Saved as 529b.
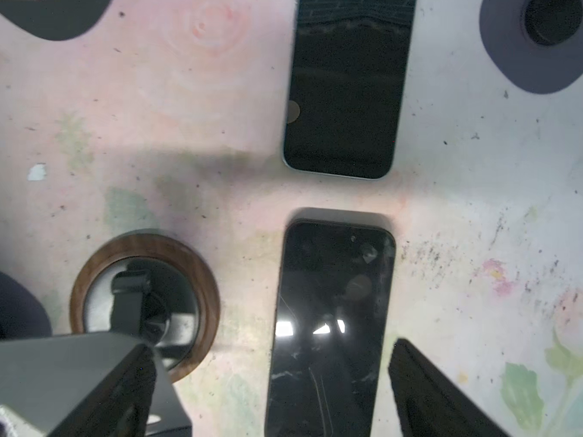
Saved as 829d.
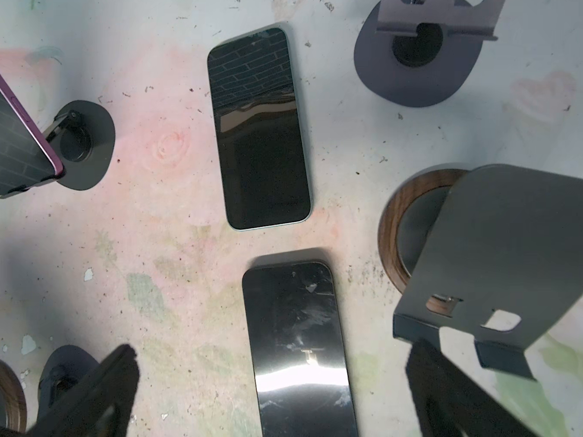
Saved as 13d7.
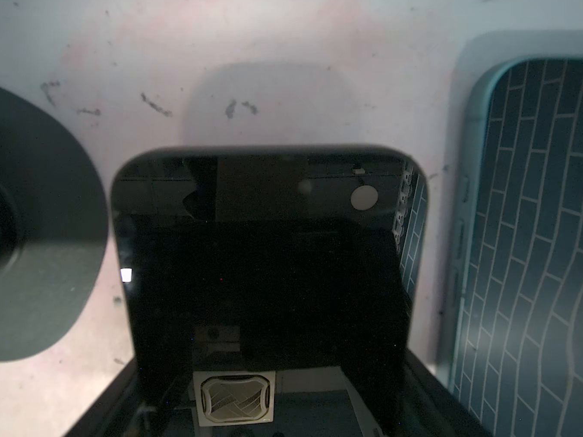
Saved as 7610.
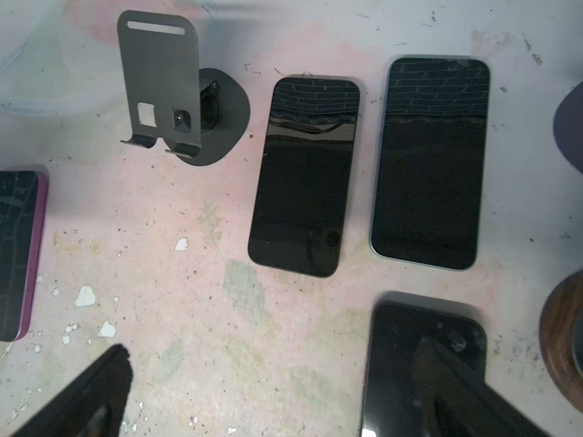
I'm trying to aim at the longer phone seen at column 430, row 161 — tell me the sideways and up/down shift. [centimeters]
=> 12.2 cm right and 0.8 cm up to line up with the longer phone seen at column 430, row 161.
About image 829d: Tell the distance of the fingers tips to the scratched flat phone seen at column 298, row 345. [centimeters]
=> Estimated at 13.7 cm.
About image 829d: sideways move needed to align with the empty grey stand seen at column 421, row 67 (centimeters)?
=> 11.6 cm right or so.
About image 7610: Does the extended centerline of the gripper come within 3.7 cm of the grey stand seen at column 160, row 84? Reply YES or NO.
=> NO
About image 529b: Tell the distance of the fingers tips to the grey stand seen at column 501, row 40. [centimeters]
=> 22.7 cm from the fingertips.
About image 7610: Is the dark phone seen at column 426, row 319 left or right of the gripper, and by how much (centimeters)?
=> 10.9 cm right or so.
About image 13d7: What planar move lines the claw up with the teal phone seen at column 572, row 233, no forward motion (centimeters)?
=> About 8.8 cm right and 4.0 cm up.
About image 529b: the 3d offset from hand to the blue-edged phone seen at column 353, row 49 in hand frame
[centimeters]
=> Go 5.4 cm right, 7.9 cm up and 13.2 cm forward.
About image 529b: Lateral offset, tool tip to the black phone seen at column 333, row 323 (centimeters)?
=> Approximately 4.4 cm right.
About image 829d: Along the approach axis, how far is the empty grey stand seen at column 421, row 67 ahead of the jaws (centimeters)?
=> It's 16.7 cm.
